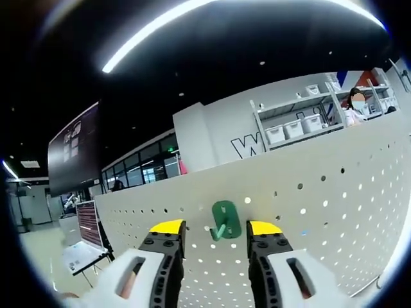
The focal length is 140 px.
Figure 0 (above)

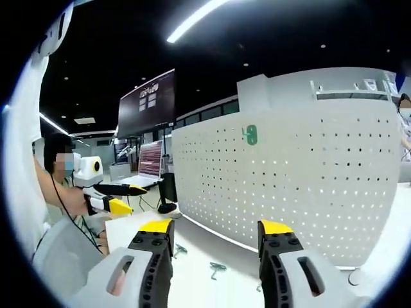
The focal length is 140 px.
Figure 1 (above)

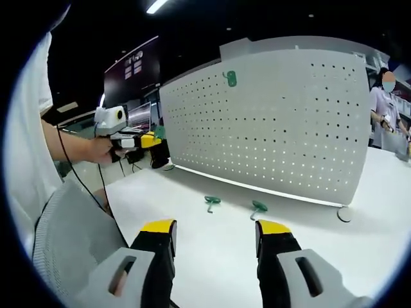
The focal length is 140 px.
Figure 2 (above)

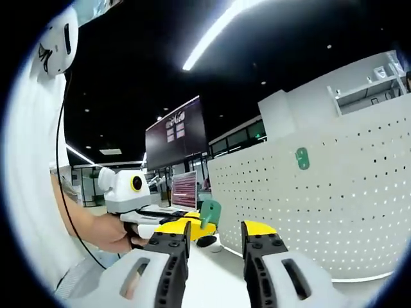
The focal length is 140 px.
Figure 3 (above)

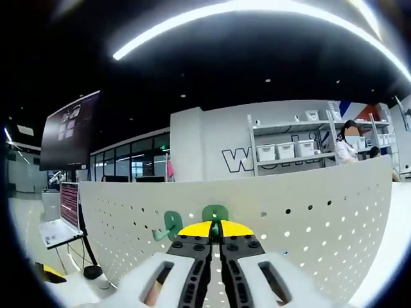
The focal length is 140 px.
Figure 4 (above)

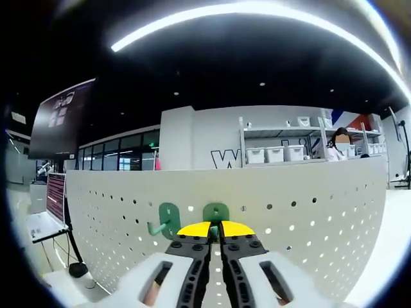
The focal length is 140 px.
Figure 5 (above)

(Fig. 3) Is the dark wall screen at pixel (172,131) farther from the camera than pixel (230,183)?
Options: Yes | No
Yes
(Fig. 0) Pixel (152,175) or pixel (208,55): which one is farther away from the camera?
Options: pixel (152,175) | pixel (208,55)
pixel (152,175)
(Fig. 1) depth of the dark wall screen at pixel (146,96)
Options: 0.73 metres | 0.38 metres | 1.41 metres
0.73 metres
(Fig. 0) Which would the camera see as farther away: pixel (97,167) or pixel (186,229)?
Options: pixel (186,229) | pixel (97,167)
pixel (97,167)
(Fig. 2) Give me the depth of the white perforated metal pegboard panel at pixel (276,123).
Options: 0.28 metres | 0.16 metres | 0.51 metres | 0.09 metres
0.28 metres
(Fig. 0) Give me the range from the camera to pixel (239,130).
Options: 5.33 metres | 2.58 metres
2.58 metres
